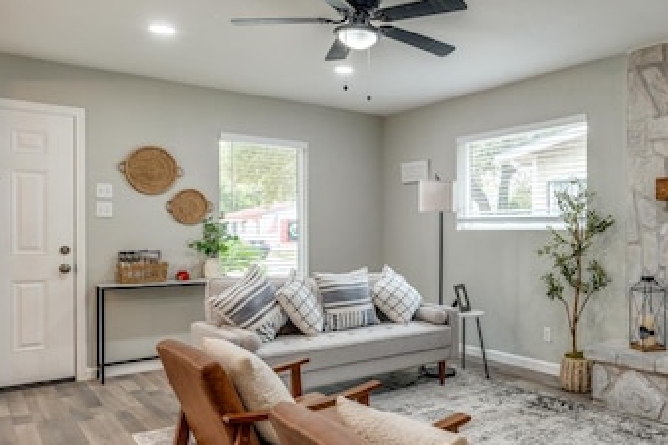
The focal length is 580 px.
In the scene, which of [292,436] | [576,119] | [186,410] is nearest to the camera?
[292,436]

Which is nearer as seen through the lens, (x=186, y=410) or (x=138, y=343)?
(x=186, y=410)

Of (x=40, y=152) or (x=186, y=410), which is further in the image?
(x=40, y=152)

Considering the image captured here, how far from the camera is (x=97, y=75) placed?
17.0ft

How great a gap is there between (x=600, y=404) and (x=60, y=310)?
415cm

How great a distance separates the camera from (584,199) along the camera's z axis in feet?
13.9

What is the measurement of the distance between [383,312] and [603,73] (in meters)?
2.53

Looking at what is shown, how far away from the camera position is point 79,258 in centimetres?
509

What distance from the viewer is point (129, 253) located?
5238 millimetres

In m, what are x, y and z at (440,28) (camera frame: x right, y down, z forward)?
(0.70, -1.25, 3.71)

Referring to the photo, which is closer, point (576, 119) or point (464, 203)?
point (576, 119)

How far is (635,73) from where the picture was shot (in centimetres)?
388

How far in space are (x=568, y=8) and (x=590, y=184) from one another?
1489 mm

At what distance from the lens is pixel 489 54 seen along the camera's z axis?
416cm

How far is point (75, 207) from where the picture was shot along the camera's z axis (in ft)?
16.7

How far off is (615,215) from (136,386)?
3.88 m

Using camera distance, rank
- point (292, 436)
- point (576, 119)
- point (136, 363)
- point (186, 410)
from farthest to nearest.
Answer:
point (136, 363) > point (576, 119) > point (186, 410) > point (292, 436)

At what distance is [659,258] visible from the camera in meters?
3.69

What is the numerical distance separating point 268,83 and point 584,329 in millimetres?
3418

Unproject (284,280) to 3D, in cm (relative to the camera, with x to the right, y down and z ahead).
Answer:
(-33, 44, 443)

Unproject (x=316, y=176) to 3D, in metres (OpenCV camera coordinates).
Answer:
(-0.13, -0.47, 6.13)

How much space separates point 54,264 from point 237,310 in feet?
5.79

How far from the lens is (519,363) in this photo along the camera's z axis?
4.77 m
